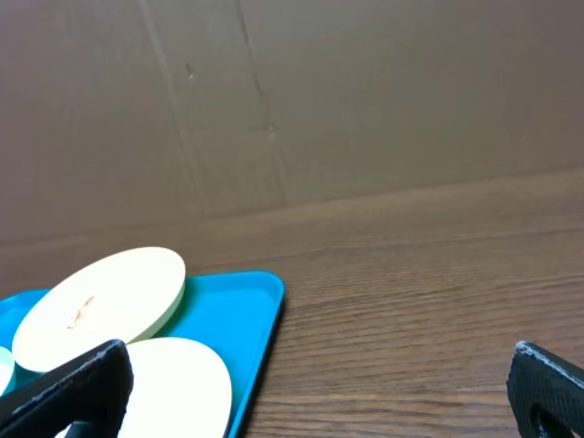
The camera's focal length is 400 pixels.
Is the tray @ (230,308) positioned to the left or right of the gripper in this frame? left
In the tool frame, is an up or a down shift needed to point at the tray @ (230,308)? down
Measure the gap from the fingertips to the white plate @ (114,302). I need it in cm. about 44.9 cm
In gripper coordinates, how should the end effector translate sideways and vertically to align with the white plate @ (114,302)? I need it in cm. 24.4 cm left; 21.5 cm down
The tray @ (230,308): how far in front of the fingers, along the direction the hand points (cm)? about 27.2 cm
